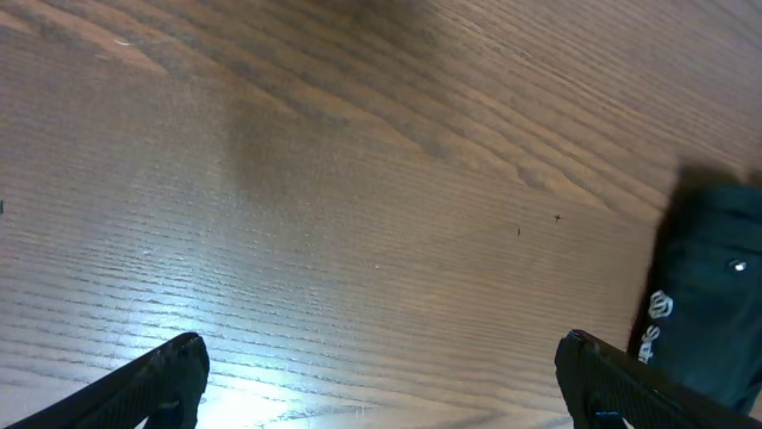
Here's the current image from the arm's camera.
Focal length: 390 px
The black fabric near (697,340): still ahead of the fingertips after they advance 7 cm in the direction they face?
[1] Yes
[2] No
[1] Yes
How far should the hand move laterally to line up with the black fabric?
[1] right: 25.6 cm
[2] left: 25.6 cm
[1] right: 25.6 cm
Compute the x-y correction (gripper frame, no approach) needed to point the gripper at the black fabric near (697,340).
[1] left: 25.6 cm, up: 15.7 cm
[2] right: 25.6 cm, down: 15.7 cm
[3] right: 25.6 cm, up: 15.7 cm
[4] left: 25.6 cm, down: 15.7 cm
[2] right: 25.6 cm, down: 15.7 cm
